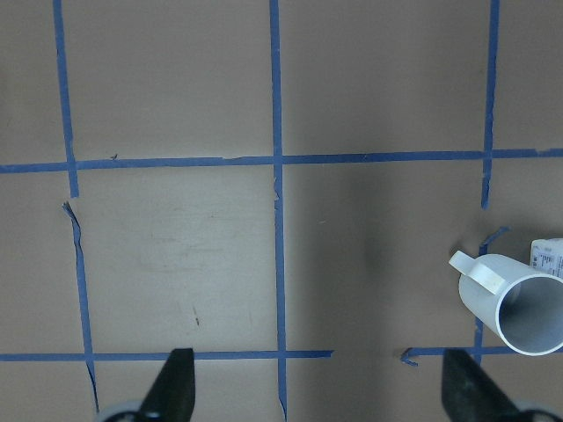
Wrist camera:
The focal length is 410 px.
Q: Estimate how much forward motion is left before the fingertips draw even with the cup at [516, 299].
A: 31.1 centimetres
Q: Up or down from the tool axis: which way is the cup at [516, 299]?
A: down
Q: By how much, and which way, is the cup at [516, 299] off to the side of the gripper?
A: right 26.2 centimetres
